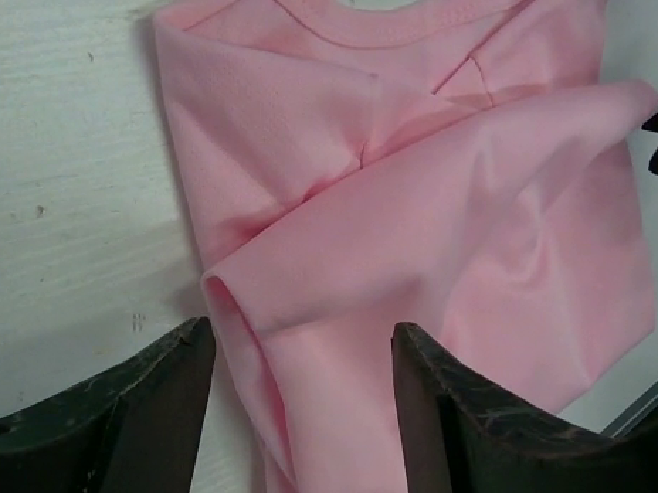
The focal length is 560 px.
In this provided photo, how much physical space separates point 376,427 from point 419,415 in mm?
113

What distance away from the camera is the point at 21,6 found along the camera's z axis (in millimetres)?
146

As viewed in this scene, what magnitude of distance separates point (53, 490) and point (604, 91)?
283mm

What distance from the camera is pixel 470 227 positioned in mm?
224

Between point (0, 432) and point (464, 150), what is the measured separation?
0.178m

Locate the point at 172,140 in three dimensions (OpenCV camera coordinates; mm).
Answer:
(-49, -33, 176)

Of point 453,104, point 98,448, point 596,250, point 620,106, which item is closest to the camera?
point 98,448

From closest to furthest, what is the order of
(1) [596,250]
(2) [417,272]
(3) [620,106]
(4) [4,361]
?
1. (4) [4,361]
2. (2) [417,272]
3. (3) [620,106]
4. (1) [596,250]

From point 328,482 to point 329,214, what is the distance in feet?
0.324

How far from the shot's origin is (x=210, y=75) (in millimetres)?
161

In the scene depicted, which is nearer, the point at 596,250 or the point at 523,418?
the point at 523,418

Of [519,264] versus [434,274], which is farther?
[519,264]

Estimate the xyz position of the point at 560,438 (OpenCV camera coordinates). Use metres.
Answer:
(0.030, 0.024, 0.070)

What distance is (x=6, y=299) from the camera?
6.02 inches

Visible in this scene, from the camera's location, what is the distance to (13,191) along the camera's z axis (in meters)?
0.151

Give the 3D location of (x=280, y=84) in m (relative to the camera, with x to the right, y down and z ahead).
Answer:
(-0.015, -0.050, 0.173)

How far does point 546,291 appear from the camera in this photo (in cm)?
28.7

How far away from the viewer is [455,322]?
0.857 feet

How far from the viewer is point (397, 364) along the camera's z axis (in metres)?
0.144

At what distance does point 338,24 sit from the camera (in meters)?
0.195

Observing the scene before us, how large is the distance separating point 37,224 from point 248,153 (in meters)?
0.066

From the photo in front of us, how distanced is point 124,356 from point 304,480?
0.078 m

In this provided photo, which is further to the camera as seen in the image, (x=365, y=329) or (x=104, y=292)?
(x=365, y=329)
